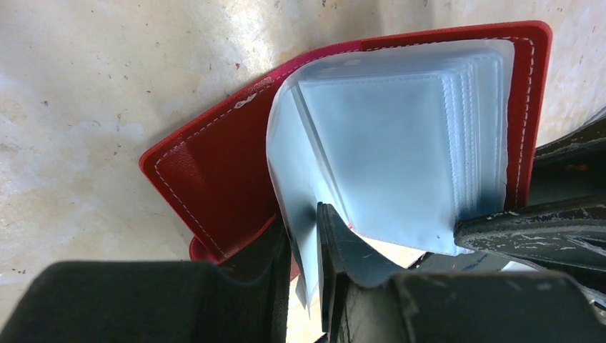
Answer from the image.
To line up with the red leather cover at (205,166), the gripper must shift left.
